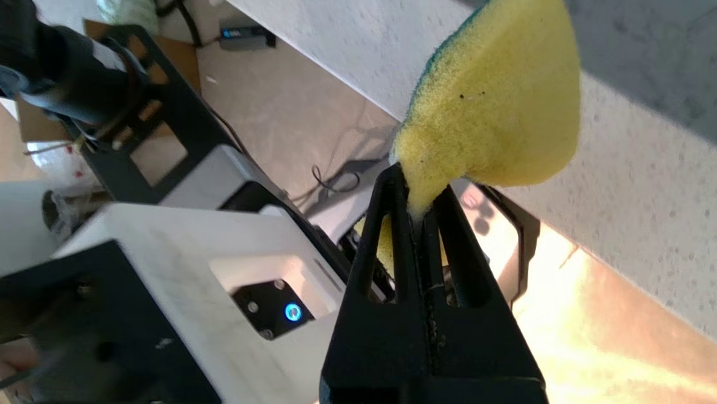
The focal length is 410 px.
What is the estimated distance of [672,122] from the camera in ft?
0.846

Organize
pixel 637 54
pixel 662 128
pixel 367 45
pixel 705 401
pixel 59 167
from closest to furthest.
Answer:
1. pixel 662 128
2. pixel 367 45
3. pixel 637 54
4. pixel 705 401
5. pixel 59 167

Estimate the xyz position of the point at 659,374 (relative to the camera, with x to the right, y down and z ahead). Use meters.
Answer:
(0.811, 0.465, 1.075)

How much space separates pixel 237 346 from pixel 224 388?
0.102 ft

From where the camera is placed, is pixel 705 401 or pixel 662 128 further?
pixel 705 401

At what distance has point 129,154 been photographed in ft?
1.624

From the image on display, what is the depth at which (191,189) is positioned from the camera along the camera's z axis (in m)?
0.457

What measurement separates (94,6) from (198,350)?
2.221 metres

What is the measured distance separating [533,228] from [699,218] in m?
0.878

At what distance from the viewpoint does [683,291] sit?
263mm

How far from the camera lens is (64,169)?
71.24 inches

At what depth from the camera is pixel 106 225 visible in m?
0.200

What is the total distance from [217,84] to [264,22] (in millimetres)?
1394

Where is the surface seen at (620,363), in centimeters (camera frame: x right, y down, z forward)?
(72.7, 44.7, 111.4)

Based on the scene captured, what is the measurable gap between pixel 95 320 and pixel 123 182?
14.17 inches

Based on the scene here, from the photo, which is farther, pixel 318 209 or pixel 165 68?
pixel 318 209

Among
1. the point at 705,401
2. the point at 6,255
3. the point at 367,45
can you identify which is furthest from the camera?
the point at 6,255

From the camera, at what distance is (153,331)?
0.180 m

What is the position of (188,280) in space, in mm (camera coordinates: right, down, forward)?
(-88, 41, 217)

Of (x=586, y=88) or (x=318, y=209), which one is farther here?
(x=318, y=209)

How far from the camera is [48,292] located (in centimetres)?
17.6

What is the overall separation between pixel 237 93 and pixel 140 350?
1.582m

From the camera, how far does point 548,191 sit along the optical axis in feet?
0.970
